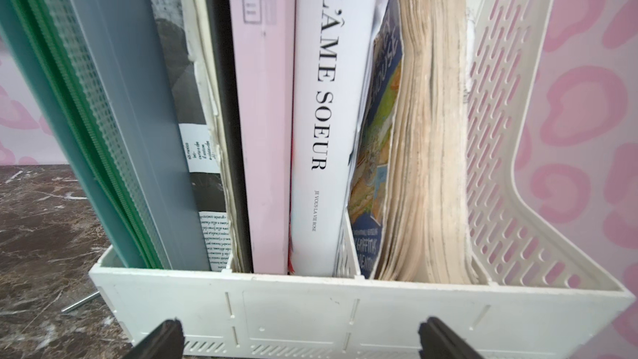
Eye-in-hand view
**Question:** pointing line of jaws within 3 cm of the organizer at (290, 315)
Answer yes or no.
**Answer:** no

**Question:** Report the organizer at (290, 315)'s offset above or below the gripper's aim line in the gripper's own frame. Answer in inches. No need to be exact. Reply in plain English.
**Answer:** The up/down move of the end effector in its own frame that lines it up with the organizer at (290, 315) is 2 in down.

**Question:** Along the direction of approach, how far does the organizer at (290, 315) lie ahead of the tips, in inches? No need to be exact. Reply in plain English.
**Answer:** Ignoring sideways offset, the organizer at (290, 315) is ahead of the fingertips along the approach axis by 2 in.

